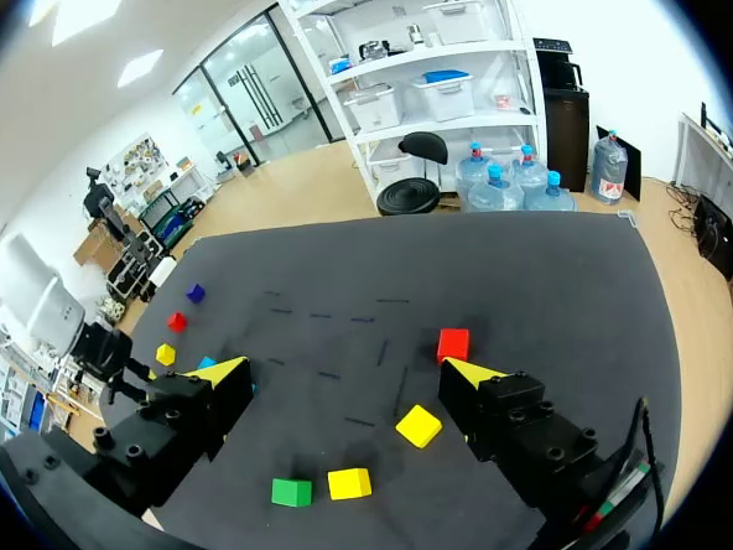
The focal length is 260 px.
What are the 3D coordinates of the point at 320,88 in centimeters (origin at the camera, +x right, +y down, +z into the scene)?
(-57.0, -239.4, 270.4)

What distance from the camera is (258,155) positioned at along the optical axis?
145.13 inches

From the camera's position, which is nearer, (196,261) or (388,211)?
(196,261)

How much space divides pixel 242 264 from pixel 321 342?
0.327 metres

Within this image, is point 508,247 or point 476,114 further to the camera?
point 476,114

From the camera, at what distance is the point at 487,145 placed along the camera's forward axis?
1274mm

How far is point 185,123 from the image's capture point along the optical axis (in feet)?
10.608

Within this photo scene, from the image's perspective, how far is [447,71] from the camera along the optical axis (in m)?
1.100

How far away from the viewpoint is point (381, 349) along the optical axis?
0.303m

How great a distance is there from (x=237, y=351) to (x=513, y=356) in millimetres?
394

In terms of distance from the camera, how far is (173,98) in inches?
112.24

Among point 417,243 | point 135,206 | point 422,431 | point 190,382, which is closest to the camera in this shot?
point 190,382

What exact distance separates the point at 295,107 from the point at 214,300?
3.473m

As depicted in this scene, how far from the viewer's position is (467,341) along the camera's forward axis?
9.53 inches

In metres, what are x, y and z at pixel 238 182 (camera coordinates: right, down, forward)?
(-2.121, -1.537, 3.795)

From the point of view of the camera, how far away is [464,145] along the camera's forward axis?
1.383 metres

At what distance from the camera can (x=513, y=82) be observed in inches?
43.64

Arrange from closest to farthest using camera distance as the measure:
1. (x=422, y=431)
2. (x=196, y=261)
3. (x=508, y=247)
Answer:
1. (x=422, y=431)
2. (x=508, y=247)
3. (x=196, y=261)

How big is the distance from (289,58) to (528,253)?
141.39 inches

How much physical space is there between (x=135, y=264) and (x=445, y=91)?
380.0 cm

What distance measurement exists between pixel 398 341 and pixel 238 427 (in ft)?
0.814

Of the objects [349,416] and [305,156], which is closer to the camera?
[349,416]

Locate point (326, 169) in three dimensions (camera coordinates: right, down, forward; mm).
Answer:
(-438, -1173, 2713)
